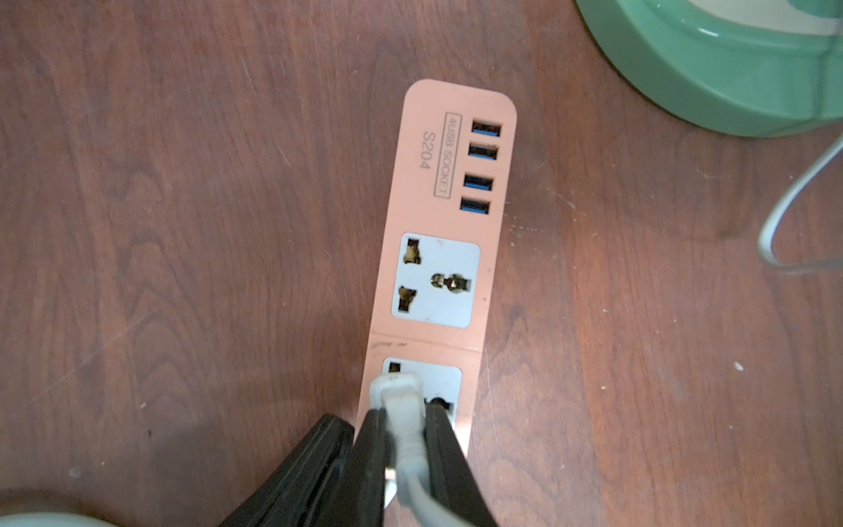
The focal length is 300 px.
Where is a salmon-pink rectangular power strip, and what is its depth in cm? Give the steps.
Location: (458, 121)
Opposite edges: (381, 256), (493, 272)
Apparent size = √((493 - 381)² + (272 - 256)²) = 113 px
Actual size ≈ 5.9 cm
Distance from the camera = focal length × actual size / apparent size = 300 × 5.9 / 113 = 15.7 cm
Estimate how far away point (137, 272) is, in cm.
15.5
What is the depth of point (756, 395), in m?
0.167
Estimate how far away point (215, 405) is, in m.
0.155
